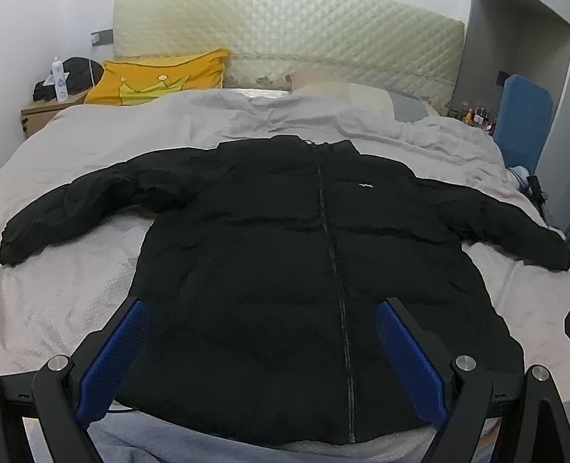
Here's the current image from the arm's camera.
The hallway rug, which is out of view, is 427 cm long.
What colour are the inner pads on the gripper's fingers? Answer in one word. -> Blue
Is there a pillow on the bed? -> Yes, there is a pillow on the bed.
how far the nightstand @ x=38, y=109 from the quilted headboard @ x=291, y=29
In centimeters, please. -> Looks like 126.8 cm.
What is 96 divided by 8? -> It is 12.
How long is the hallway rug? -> 427 cm
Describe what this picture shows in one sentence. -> A black jacket is spread out with its sleeves open on a bed, with a gripper's two fingers in the foreground.
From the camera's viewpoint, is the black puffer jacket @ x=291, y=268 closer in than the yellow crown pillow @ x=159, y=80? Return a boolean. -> True
